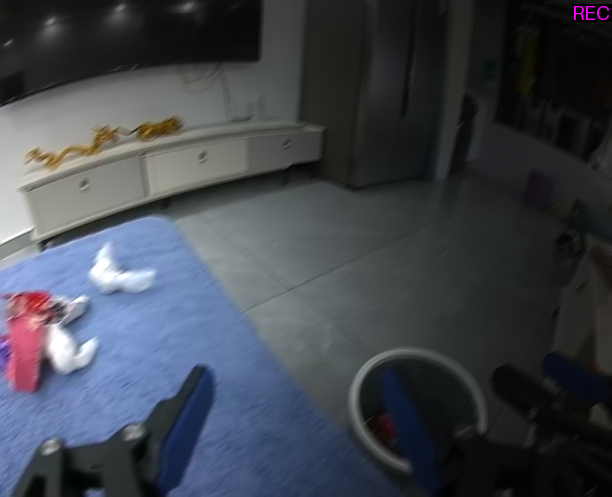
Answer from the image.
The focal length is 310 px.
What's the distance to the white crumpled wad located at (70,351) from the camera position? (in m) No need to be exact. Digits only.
0.2
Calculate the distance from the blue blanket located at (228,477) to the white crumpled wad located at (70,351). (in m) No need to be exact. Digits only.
0.2
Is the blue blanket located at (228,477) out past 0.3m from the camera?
nope
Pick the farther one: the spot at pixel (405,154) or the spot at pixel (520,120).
spot at pixel (520,120)
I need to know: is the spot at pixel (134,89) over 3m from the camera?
nope
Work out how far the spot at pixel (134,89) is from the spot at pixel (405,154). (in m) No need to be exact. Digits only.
1.9
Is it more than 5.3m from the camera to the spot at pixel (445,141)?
nope
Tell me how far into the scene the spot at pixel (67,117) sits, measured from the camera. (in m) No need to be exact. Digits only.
1.1
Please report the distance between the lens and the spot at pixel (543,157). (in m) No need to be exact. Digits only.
2.7
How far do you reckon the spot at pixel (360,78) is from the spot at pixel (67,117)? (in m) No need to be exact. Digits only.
1.7
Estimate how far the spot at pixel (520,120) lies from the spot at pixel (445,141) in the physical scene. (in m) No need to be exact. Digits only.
1.6
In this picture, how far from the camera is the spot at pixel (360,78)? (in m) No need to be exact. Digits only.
1.7
